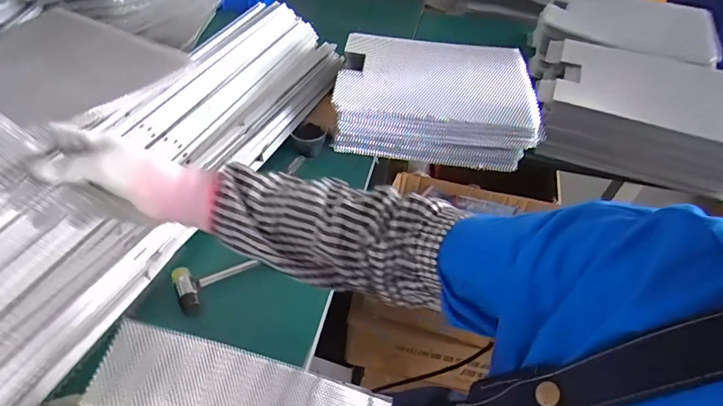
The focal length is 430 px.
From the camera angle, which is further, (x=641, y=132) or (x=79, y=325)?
(x=641, y=132)

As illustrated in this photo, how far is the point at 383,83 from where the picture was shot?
0.774 metres

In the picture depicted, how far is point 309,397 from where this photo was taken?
50.0 centimetres

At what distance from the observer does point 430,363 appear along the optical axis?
36.65 inches

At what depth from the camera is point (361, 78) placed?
77.2 cm

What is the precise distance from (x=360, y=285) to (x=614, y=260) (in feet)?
0.817

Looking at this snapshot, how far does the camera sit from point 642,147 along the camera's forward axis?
700 millimetres

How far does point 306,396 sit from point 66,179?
0.339 meters

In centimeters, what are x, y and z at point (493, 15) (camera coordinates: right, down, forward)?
(37.1, -52.5, 119.0)

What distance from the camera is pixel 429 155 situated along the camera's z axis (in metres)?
0.782

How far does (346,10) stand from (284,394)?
3.719 feet

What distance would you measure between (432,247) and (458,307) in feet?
0.182

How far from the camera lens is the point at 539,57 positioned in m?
0.933

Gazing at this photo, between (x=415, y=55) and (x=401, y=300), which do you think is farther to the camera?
(x=415, y=55)

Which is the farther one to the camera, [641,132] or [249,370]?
[641,132]

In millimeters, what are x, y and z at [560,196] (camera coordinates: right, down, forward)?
(426, -14, 912)

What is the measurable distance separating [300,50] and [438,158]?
1.205 ft

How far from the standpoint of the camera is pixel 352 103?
722mm

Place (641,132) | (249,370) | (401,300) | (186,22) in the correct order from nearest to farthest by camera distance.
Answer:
(401,300)
(249,370)
(641,132)
(186,22)

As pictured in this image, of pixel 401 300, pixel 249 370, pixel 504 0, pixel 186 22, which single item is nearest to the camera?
pixel 401 300

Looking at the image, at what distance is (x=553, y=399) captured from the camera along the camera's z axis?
0.863 feet

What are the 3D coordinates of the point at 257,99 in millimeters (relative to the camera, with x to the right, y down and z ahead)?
(-183, -183, 750)

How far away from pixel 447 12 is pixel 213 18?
25.90 inches
